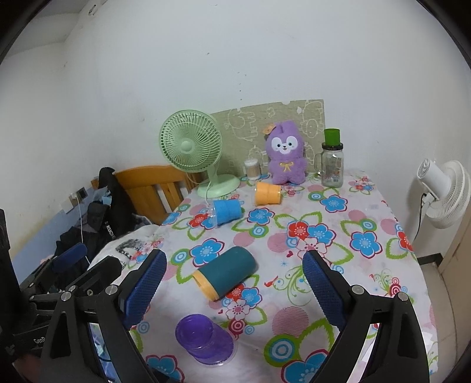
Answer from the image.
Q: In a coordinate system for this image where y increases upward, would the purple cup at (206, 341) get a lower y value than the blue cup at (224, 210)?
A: yes
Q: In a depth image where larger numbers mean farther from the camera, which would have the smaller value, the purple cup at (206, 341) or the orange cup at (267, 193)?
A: the purple cup
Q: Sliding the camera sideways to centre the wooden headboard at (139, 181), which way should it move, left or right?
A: left
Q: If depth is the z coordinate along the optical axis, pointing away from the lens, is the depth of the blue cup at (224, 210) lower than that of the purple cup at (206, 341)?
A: no
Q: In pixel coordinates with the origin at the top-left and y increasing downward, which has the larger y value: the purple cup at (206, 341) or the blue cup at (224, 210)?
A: the purple cup
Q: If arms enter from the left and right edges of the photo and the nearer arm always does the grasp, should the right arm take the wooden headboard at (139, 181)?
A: no
